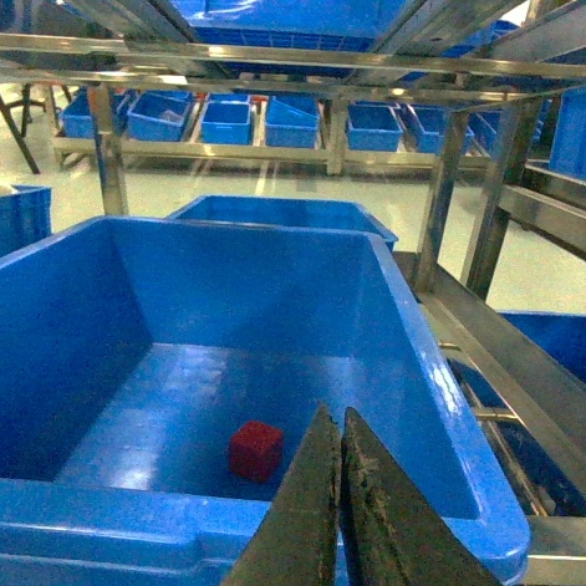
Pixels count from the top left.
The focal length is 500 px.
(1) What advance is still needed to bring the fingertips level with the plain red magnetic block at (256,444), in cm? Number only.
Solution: 23.2
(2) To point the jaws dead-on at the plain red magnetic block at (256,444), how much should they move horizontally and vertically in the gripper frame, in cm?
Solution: left: 4.3 / down: 24.3
